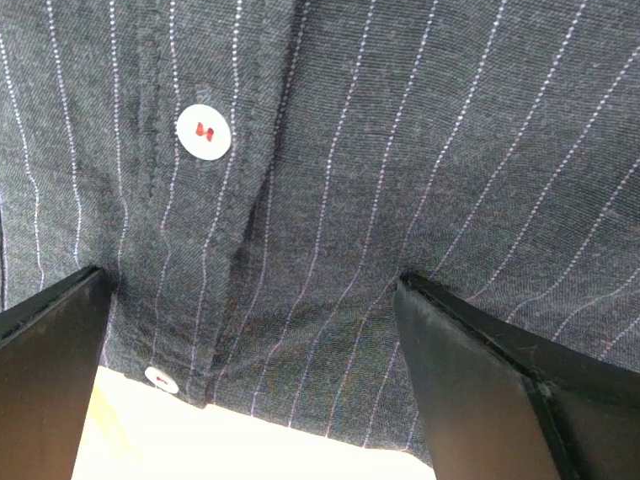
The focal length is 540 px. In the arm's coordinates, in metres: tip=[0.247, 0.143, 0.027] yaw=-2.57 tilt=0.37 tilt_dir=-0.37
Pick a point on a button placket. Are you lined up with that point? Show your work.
Button placket: pixel (204, 132)
Spot straight below the gripper: (255, 283)
Gap right in the image: about -0.008 m
Gap up in the image: about 0.049 m
Image right, in the arm's axes = (cos(yaw), sin(yaw)) = (cos(-2.57), sin(-2.57)) = (-0.841, -0.541)
Image up, in the arm's axes = (-sin(yaw), cos(yaw)) = (0.541, -0.841)
Move = gap right * image right + gap up * image up = -0.008 * (-0.841, -0.541) + 0.049 * (0.541, -0.841) = (0.033, -0.037) m
Target = tip + move = (0.247, 0.143) + (0.033, -0.037) = (0.280, 0.106) m
Length of the move = sqrt(0.033^2 + (-0.037)^2) = 0.050 m
Lined up (within 0.02 m)? 0.050 >= 0.02, so no
